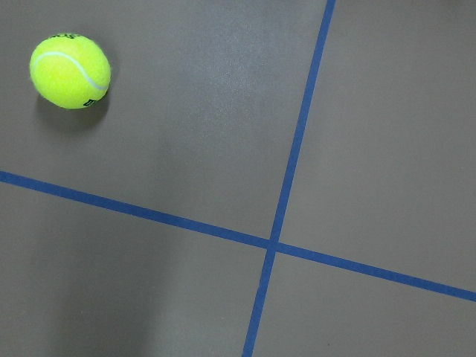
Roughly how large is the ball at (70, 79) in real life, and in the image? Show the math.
Real size: about 6.5 cm
Edges: (70, 33), (70, 108)
Size in the image = 108 - 33 = 75 px
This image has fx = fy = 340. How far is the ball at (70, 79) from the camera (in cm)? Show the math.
Distance = focal length * real size / size in the image = 340 * 6.5 / 75 = 29.5 cm
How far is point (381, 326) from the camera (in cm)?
36.8
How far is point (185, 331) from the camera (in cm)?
33.8
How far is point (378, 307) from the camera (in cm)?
37.0
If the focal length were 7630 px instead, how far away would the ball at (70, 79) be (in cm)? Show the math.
Distance = focal length * real size / size in the image = 7630 * 6.5 / 75 = 661.3 cm
